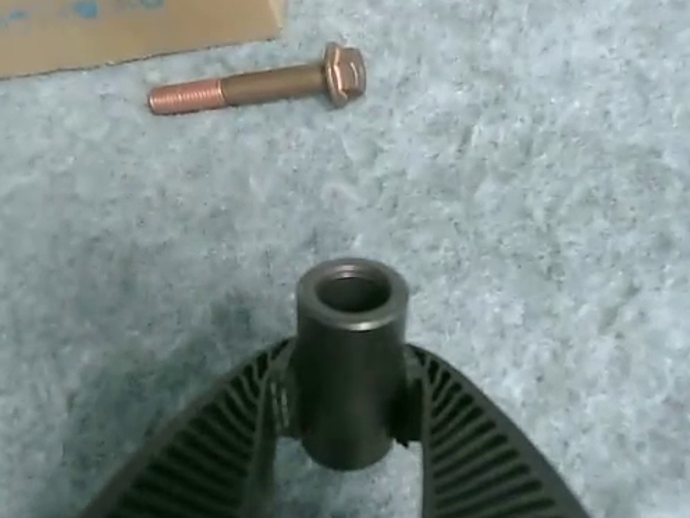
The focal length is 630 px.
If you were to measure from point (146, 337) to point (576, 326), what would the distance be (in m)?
0.121

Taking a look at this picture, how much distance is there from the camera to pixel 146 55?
233 millimetres

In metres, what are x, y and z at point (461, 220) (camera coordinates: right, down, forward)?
(0.034, -0.011, 0.182)

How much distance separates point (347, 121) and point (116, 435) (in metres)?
0.116

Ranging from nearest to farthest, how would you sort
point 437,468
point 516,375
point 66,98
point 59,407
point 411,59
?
point 437,468
point 516,375
point 59,407
point 411,59
point 66,98

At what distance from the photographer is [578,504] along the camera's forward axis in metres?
0.082

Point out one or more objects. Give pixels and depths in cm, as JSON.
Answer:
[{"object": "bolt", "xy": [259, 85], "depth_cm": 21.0}, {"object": "dark upright sleeve", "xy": [351, 357], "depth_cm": 10.8}]

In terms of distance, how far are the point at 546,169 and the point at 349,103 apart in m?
0.068

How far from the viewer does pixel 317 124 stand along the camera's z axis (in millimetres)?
208

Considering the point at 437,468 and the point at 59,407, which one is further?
the point at 59,407

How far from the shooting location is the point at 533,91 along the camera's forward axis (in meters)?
0.197

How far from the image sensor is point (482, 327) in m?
0.168

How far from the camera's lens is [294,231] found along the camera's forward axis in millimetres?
192

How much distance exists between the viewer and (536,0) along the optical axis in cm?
21.3

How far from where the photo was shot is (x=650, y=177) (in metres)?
0.176

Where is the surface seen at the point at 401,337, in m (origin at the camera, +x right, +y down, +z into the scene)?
(0.010, 0.014, 0.112)

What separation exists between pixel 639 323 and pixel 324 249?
0.089 meters

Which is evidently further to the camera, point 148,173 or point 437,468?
point 148,173
